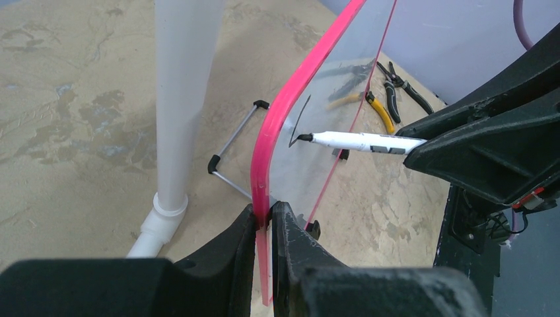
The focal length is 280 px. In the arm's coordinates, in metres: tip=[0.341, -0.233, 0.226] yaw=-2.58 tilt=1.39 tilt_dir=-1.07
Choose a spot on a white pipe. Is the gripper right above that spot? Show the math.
White pipe: at (187, 19)
Where the gripper would land: (269, 207)
Offset right in the image ~ -0.053 m
Offset up in the image ~ 0.047 m
Image right, in the arm's axes = (cos(yaw), sin(yaw)) = (cos(-2.58), sin(-2.58)) = (-0.846, -0.533)
Image up, in the arm's axes = (-sin(yaw), cos(yaw)) = (0.533, -0.846)
Move = offset right * image right + offset up * image up = -0.053 * (-0.846, -0.533) + 0.047 * (0.533, -0.846) = (0.070, -0.012) m
Target = tip + move = (0.341, -0.233) + (0.070, -0.012) = (0.411, -0.245) m
Distance to move = sqrt(0.070**2 + (-0.012)**2) = 0.071 m
Lined up (within 0.02 m)? 0.071 >= 0.02, so no
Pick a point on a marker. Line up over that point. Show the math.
Marker: at (366, 142)
Where the gripper would land: (269, 207)
Offset right in the image ~ 0.041 m
Offset up in the image ~ 0.028 m
Image right, in the arm's axes = (cos(yaw), sin(yaw)) = (cos(-2.58), sin(-2.58)) = (-0.846, -0.533)
Image up, in the arm's axes = (-sin(yaw), cos(yaw)) = (0.533, -0.846)
Move = offset right * image right + offset up * image up = 0.041 * (-0.846, -0.533) + 0.028 * (0.533, -0.846) = (-0.020, -0.046) m
Target = tip + move = (0.341, -0.233) + (-0.020, -0.046) = (0.321, -0.279) m
Distance to move = sqrt((-0.020)**2 + (-0.046)**2) = 0.050 m
Lined up before the move (within 0.02 m)? 0.050 >= 0.02, so no
